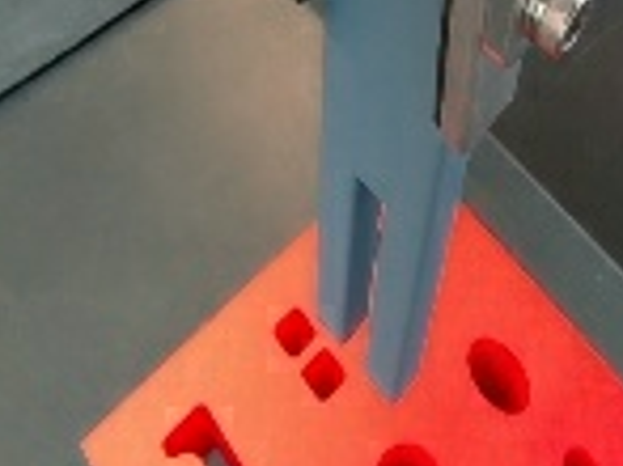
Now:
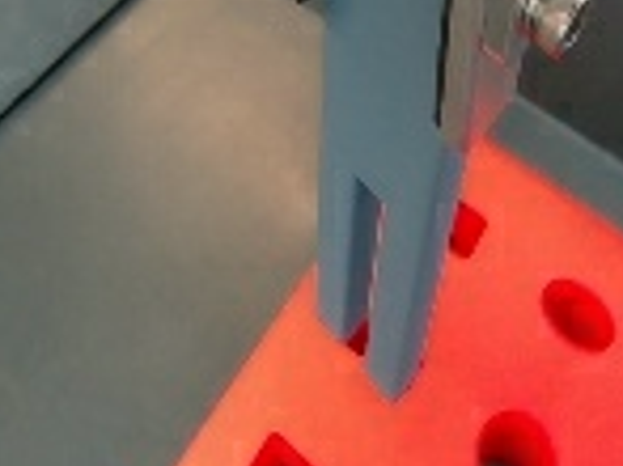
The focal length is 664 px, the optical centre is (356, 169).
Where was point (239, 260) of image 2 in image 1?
[219, 244]
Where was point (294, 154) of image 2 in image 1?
[288, 160]
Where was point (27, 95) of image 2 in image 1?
[70, 53]
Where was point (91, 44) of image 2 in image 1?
[132, 19]
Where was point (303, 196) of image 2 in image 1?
[287, 200]
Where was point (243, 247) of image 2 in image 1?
[225, 233]
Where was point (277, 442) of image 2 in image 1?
[203, 414]
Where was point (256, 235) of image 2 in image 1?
[239, 225]
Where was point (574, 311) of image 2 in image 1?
[495, 371]
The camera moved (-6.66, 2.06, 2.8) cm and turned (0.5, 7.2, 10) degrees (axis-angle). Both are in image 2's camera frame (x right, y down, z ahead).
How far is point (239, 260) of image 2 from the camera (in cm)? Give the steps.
Same point in image 1: (219, 244)
Lens distortion: small, but non-square pixels can throw off triangulation
Estimated depth ~ 39.9 cm
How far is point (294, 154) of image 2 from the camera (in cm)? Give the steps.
Same point in image 1: (288, 160)
Lens distortion: small
Without the rotation = (288, 160) rotated by (-0.5, -7.2, -10) degrees = (203, 185)
Parallax in x = 203 - 294 = -91 px
Pixels from centre = 203 - 356 = -153 px
Depth = (focal length * move right - pixels from centre * move ahead) / parallax = (664 * (-6.66) - (-153) * 2.8) / (-91) = (-4422.24 - (-428.4)) / (-91) = -3993.84 / (-91) = 43.9 cm
